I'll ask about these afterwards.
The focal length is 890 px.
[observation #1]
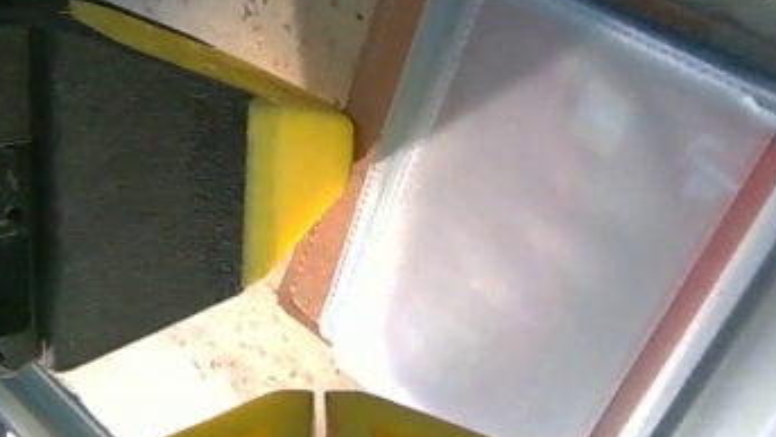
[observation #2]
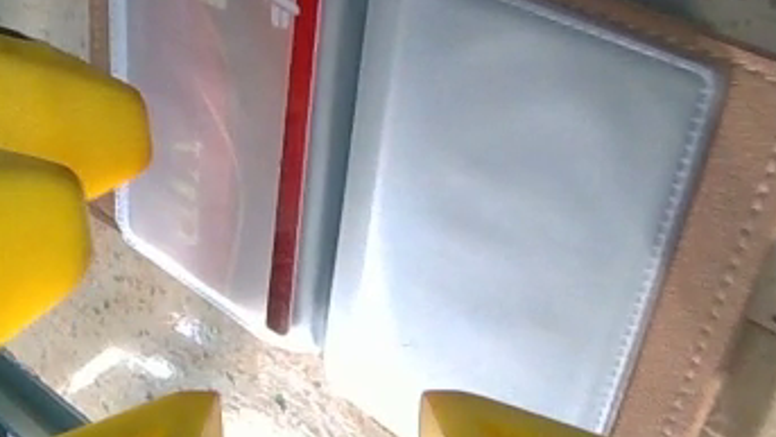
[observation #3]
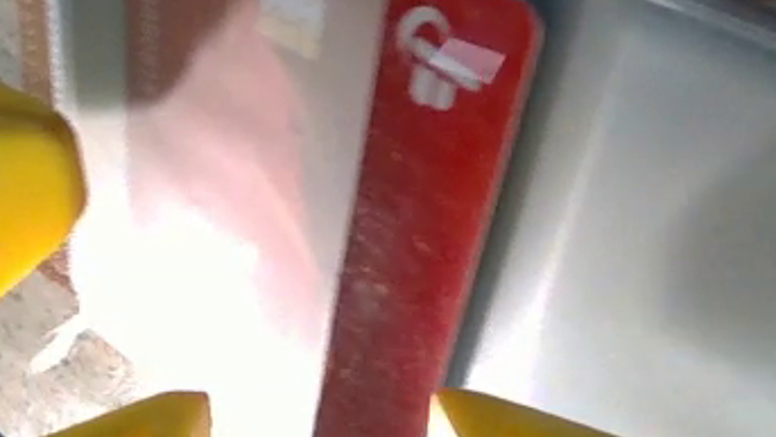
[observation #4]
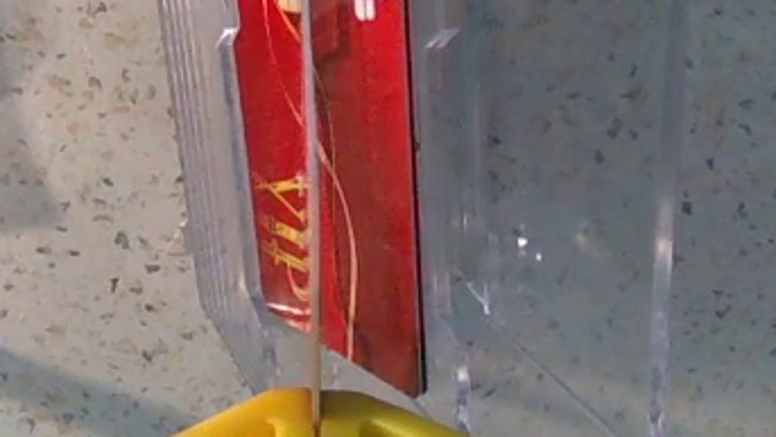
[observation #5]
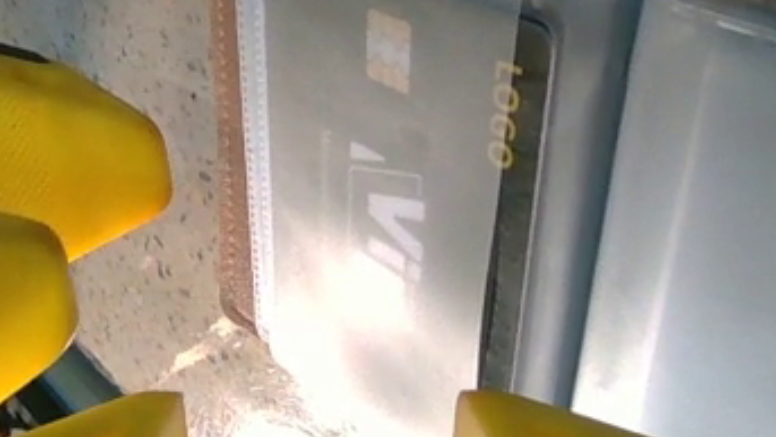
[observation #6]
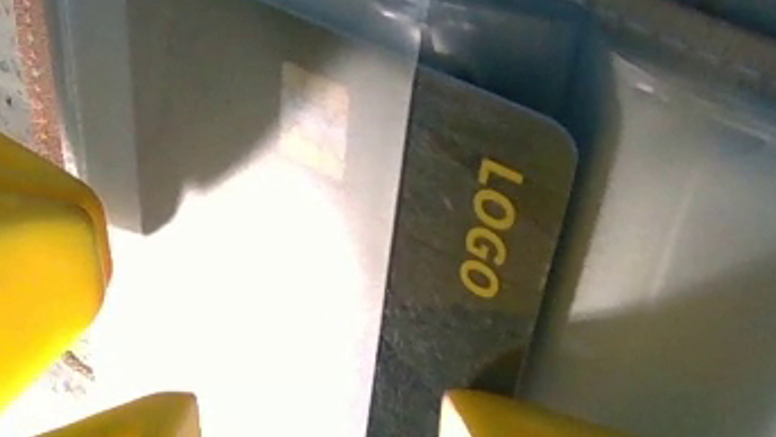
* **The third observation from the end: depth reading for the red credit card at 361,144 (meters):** 0.150
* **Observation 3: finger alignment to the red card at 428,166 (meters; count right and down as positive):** (0.012, -0.025)
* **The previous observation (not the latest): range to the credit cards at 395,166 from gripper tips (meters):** 0.050
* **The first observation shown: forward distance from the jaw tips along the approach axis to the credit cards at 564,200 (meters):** 0.059
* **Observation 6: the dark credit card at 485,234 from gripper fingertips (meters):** 0.030
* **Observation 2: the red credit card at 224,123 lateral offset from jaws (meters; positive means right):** -0.019
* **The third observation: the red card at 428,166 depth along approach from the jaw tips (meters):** 0.014
